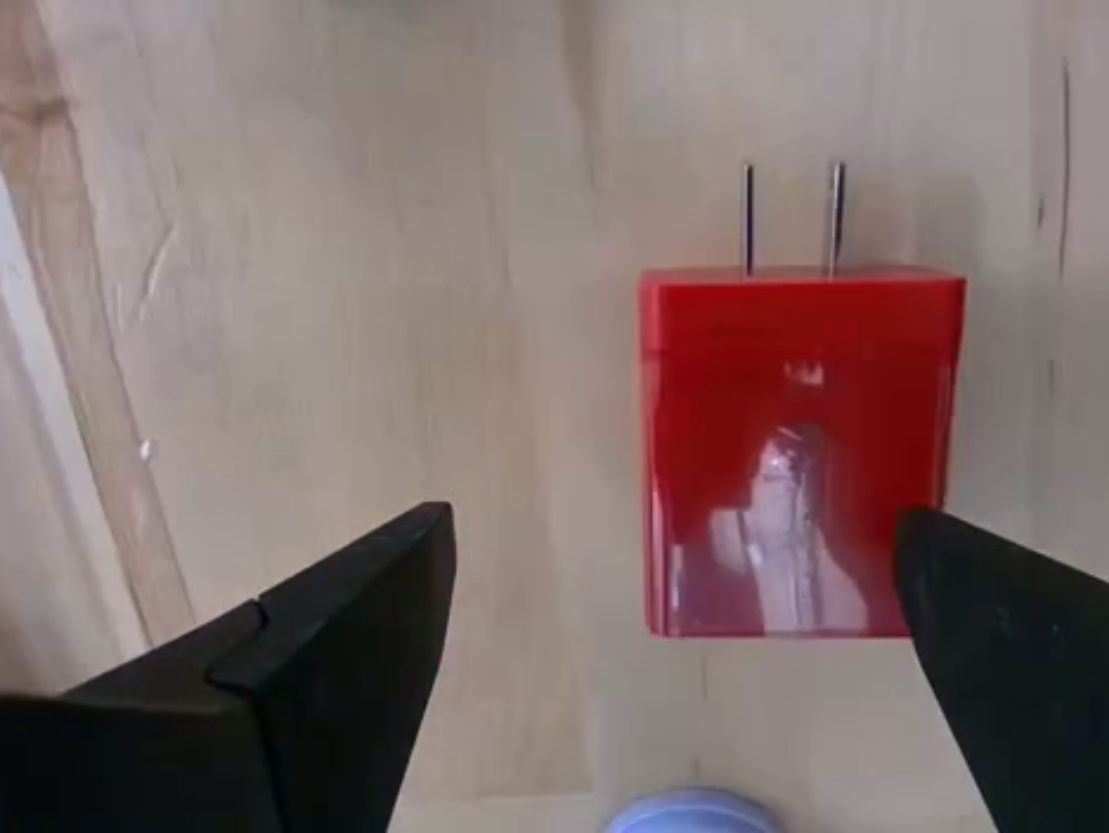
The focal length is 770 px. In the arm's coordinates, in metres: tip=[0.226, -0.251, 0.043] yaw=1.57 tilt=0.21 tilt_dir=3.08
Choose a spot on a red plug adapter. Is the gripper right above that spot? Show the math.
Red plug adapter: at (800, 443)
Going straight down, the gripper lands at: (664, 531)
Error right in the picture ≈ 0.019 m
Error up in the picture ≈ 0.014 m
Picture right, in the arm's axes = (cos(yaw), sin(yaw)) = (cos(1.57), sin(1.57)) = (0.001, 1.000)
Picture up, in the arm's axes = (-sin(yaw), cos(yaw)) = (-1.000, 0.001)
Move = error right × picture right + error up × picture up = 0.019 × (0.001, 1.000) + 0.014 × (-1.000, 0.001) = (-0.014, 0.019) m
Target = tip + move = (0.226, -0.251) + (-0.014, 0.019) = (0.212, -0.232) m
Length of the move = √((-0.014)² + 0.019²) = 0.024 m
Lined up (within 0.02 m)? 0.024 ≥ 0.02, so no
